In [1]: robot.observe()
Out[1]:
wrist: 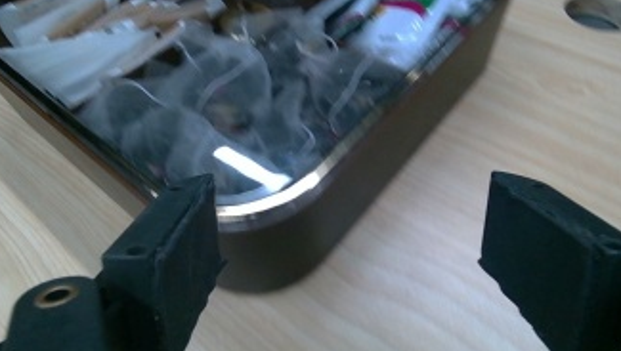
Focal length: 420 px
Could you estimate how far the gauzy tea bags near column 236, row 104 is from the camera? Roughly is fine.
roughly 8 inches
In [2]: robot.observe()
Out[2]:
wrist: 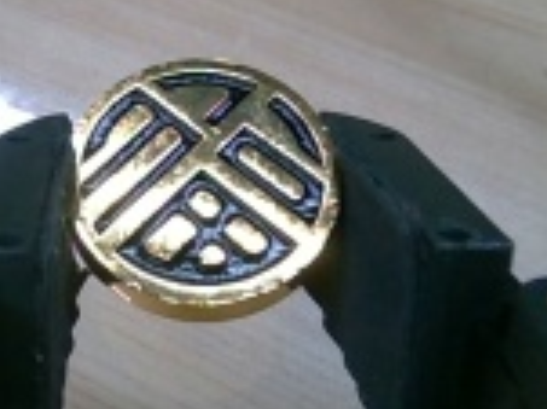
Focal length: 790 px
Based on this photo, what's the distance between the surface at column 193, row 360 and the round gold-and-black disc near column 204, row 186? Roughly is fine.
roughly 3 inches
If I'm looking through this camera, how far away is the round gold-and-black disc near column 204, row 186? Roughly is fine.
roughly 4 inches
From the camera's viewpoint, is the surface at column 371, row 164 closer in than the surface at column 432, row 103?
yes
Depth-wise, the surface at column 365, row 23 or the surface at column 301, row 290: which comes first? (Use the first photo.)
the surface at column 301, row 290
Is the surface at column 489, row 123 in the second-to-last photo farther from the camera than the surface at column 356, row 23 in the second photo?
yes
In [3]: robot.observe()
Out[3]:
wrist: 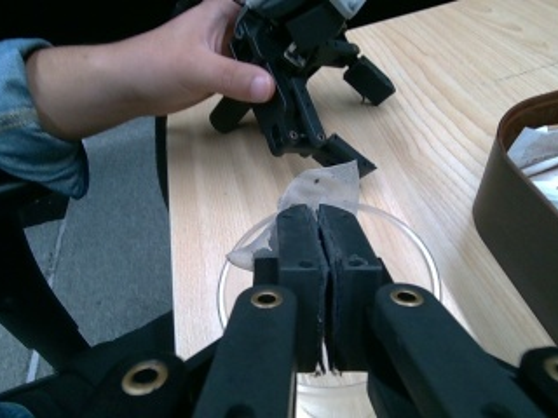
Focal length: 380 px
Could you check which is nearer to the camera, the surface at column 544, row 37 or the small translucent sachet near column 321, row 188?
the small translucent sachet near column 321, row 188
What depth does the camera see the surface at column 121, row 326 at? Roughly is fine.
roughly 42 inches
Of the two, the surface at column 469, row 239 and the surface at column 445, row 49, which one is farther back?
the surface at column 445, row 49
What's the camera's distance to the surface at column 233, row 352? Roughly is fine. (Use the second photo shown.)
roughly 6 inches
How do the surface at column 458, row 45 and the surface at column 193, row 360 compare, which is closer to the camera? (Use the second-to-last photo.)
the surface at column 193, row 360
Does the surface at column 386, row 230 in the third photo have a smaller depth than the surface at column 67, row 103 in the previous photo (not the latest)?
no
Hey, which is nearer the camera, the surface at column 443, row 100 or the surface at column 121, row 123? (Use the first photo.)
the surface at column 121, row 123
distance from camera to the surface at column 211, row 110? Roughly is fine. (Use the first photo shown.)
roughly 8 inches
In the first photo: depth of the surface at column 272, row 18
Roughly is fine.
roughly 9 inches
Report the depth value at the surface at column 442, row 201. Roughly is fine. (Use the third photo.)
roughly 10 inches
